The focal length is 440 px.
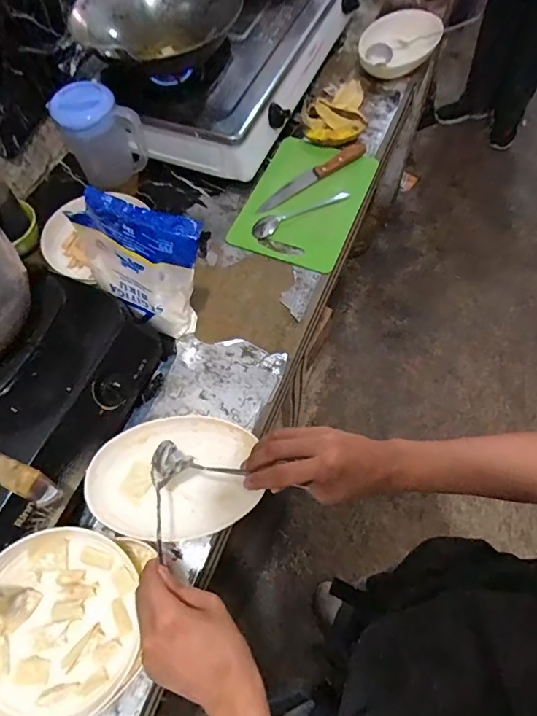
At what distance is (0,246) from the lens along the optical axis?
0.518 meters

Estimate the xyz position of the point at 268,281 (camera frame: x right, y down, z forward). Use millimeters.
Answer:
(-1, -132, 759)

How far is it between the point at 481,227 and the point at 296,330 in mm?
1459

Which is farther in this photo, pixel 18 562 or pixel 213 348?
pixel 213 348

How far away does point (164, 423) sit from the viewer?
2.034 ft

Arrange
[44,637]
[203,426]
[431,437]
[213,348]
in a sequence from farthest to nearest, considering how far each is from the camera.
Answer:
[431,437]
[213,348]
[203,426]
[44,637]

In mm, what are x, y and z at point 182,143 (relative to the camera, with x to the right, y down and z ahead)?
(-153, -380, 783)

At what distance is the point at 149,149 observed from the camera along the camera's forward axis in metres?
0.808

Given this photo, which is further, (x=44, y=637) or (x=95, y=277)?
(x=95, y=277)

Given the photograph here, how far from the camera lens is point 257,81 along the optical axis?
0.885 m

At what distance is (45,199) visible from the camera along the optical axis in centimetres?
90.1

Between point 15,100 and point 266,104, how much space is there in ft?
1.479

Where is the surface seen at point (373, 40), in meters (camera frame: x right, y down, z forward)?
(0.234, -0.706, 0.985)

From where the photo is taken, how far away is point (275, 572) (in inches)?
50.89

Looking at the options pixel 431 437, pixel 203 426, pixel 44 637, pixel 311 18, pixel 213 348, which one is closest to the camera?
pixel 44 637

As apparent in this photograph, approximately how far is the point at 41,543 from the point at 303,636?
92.4 centimetres

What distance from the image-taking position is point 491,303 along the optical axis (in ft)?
5.630

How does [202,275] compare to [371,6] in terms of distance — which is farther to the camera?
[371,6]

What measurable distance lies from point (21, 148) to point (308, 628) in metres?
1.318

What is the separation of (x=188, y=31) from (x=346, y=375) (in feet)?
3.553

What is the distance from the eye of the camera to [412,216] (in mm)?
1889

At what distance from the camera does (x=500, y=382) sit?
1563mm

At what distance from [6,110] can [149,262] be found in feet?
1.593
